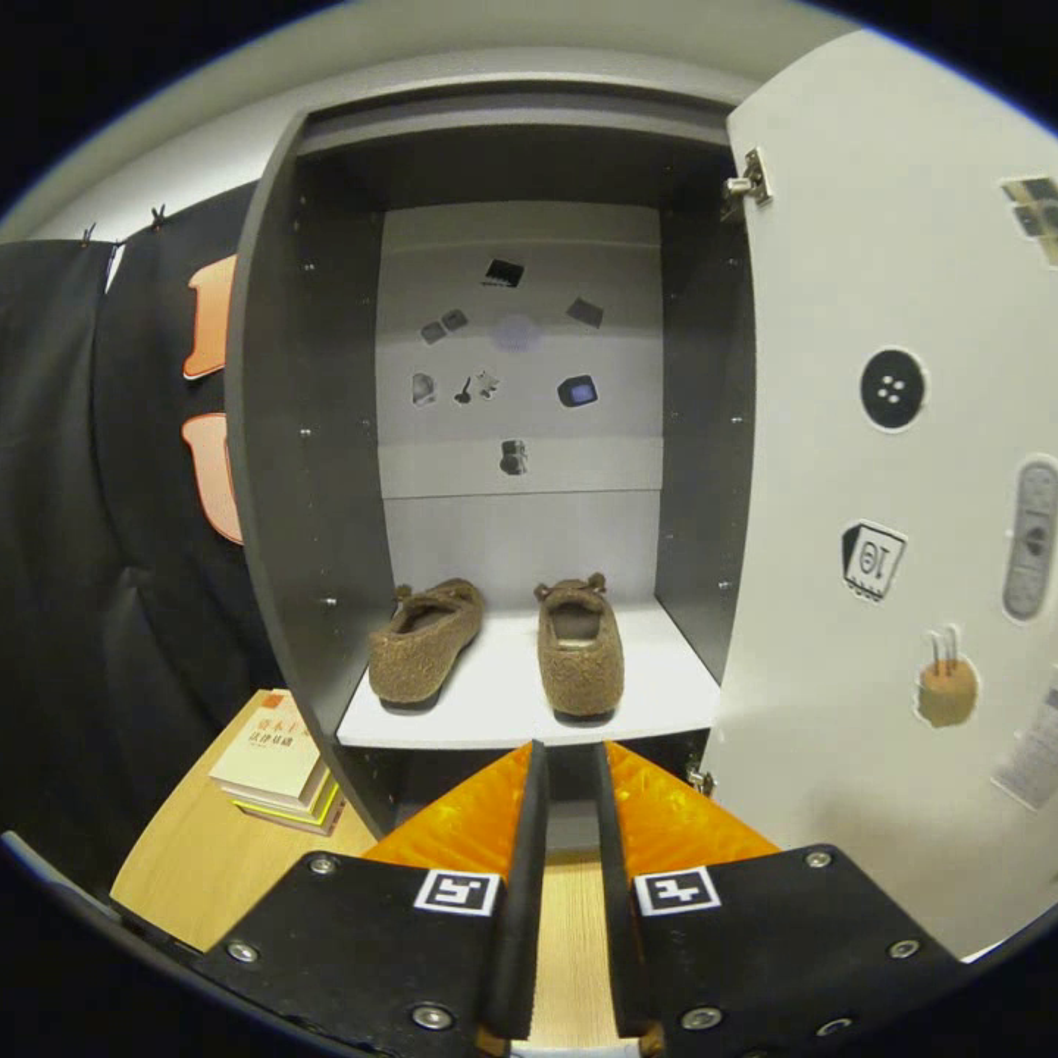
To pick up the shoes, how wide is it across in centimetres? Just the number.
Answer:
7.4
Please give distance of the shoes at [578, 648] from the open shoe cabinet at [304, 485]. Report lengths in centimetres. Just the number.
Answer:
28.8
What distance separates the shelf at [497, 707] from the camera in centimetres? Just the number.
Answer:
42.6
